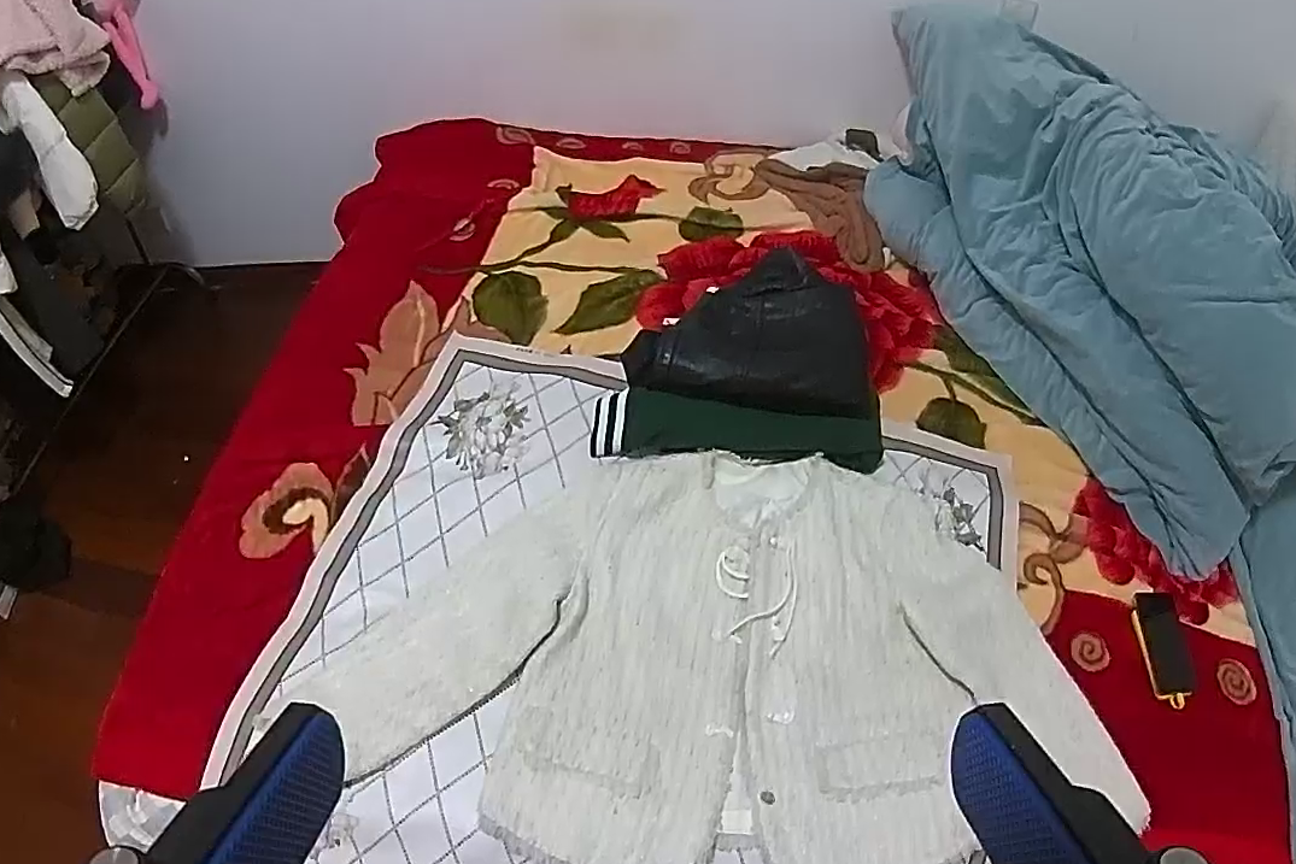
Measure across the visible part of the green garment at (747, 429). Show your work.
Actual size: about 39.1 cm
Edges: (593, 420), (881, 438)
Apparent size = sqrt((881 - 593)^2 + (438 - 420)^2) = 289 px
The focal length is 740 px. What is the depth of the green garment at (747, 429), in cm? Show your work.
Distance from the camera = focal length * actual size / apparent size = 740 * 39.1 / 289 = 100.1 cm
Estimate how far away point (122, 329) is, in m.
1.680
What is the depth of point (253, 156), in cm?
158.0
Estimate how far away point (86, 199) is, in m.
1.110
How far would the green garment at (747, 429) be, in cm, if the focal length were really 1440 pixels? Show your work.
Distance from the camera = focal length * actual size / apparent size = 1440 * 39.1 / 289 = 194.8 cm
